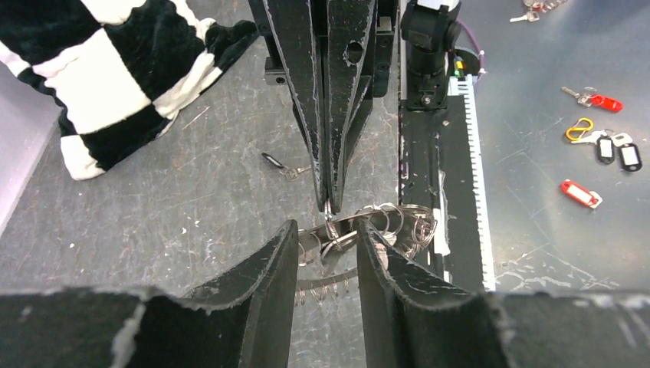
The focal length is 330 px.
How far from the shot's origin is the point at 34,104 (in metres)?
0.668

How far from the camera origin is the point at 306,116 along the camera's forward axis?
15.9 cm

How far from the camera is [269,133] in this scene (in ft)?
2.000

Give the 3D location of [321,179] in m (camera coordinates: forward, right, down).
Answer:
(0.168, -0.004, -0.003)

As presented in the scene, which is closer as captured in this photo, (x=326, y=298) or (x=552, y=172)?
(x=326, y=298)

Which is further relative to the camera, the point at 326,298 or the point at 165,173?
the point at 165,173

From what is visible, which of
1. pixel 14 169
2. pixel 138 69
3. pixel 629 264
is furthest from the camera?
pixel 14 169

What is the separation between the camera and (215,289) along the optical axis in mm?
76

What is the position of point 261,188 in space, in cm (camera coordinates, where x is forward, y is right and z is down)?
(56.3, -11.6, 0.7)

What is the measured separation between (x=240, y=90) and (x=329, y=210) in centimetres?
55.7

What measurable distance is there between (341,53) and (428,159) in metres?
0.429

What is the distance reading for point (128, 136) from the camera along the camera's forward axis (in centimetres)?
59.4

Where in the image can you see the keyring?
(387, 221)

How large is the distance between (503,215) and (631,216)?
6.84 inches

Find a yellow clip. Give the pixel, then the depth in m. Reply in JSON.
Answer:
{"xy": [580, 127], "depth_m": 0.532}

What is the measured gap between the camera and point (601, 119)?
0.537 m

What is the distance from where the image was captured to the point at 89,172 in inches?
23.58

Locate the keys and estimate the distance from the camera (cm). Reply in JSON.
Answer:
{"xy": [274, 161], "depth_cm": 57.3}

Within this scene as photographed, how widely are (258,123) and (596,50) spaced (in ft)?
2.068

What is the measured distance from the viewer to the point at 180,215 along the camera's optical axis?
0.561 meters
